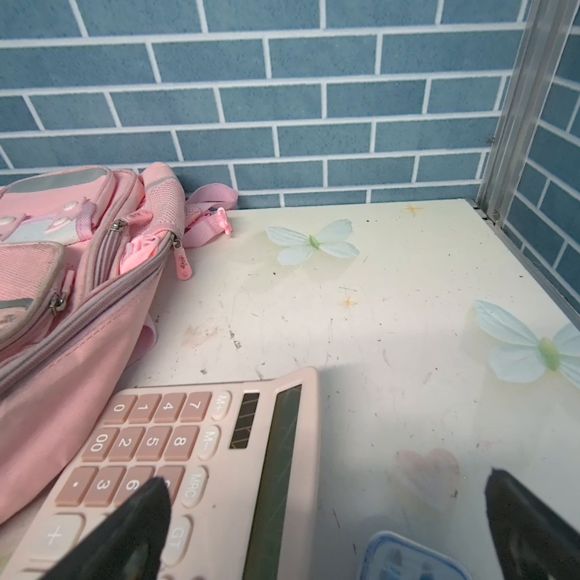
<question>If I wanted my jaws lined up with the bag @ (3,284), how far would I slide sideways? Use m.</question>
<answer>0.224 m to the left</answer>
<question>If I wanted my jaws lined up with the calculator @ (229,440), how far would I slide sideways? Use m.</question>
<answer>0.049 m to the left</answer>
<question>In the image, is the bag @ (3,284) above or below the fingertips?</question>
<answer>above</answer>
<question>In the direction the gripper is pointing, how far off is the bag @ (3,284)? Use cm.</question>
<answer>15.3 cm</answer>
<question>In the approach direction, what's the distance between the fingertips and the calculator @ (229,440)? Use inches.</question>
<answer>2.7 in</answer>
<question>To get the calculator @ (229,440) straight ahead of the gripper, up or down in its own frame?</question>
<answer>down</answer>
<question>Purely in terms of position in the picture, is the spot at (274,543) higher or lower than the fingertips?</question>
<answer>lower</answer>
